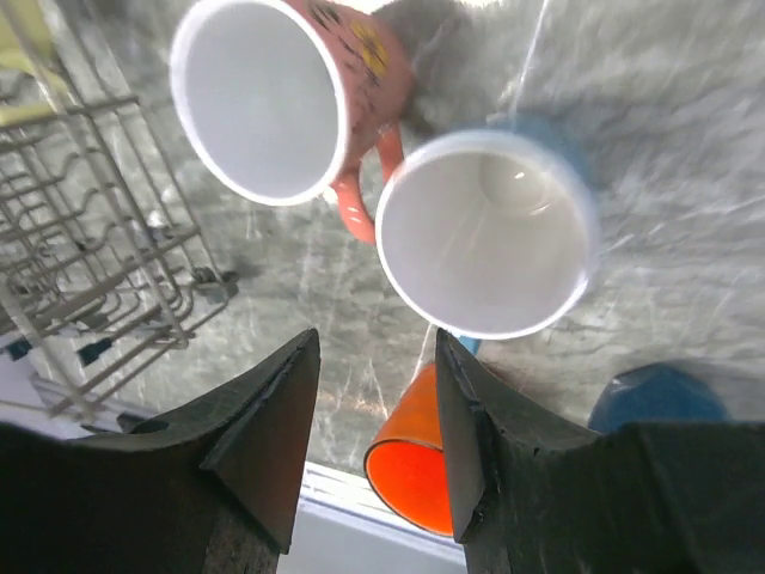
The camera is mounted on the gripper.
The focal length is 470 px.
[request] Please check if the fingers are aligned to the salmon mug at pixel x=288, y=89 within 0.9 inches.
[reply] no
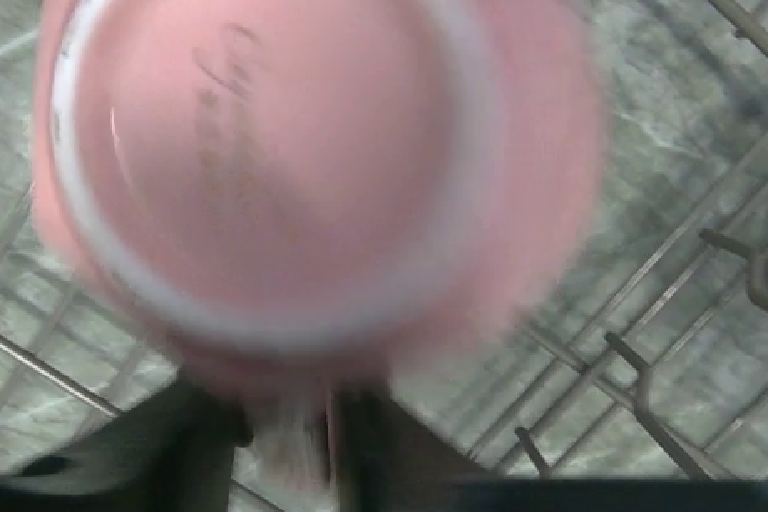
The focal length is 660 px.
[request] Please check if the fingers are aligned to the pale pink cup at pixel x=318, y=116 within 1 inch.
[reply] no
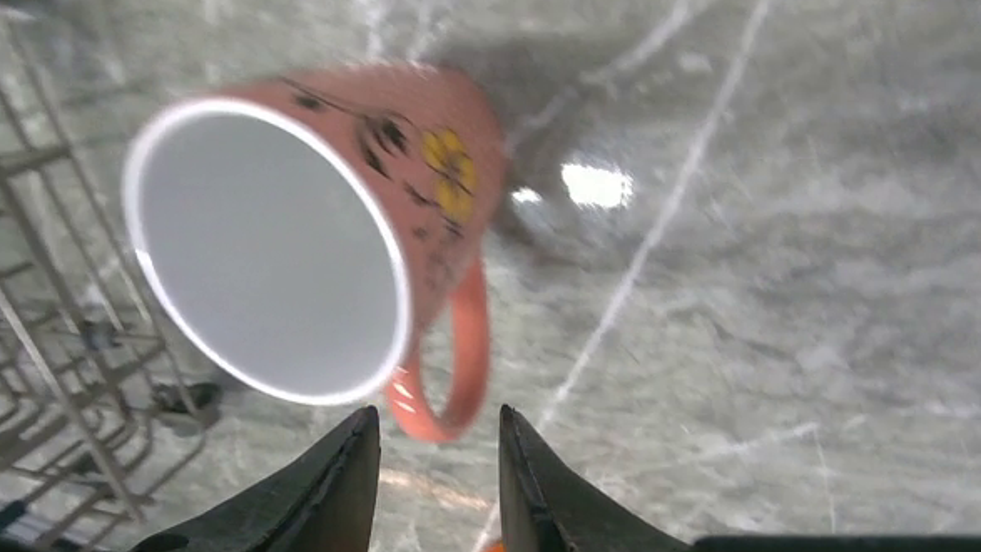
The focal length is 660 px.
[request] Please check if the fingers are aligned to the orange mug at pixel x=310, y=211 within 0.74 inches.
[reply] no
